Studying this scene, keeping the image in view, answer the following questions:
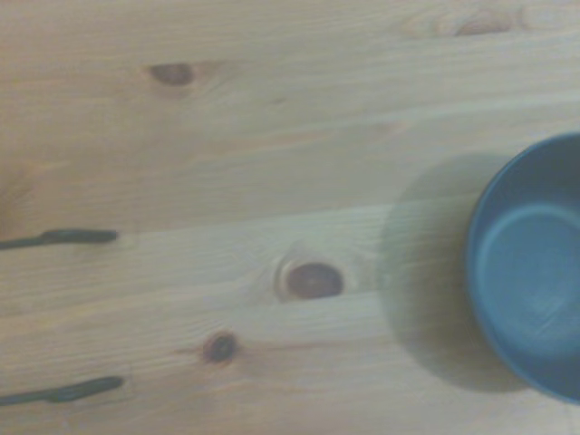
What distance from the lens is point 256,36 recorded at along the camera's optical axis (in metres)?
0.33

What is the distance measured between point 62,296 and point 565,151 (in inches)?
10.68

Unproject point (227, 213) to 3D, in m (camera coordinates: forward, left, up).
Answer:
(0.310, 0.034, 0.004)

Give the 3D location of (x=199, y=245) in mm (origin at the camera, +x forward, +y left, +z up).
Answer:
(306, 49, -14)

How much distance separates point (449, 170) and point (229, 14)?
15.9 centimetres

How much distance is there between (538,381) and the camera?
0.861 feet

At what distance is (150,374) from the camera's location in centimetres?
29.2

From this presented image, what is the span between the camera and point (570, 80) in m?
0.34

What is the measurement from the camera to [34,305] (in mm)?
295

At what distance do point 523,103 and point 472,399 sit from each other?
0.571 feet

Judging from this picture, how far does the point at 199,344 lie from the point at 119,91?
151 millimetres

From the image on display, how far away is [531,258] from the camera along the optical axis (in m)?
0.32

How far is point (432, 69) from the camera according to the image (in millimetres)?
336

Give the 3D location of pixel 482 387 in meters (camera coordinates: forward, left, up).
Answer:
(0.302, -0.104, -0.090)

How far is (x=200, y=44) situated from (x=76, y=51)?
71 millimetres

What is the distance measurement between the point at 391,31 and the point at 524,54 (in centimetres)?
8.2

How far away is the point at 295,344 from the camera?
300mm

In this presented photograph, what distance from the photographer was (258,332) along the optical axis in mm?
300
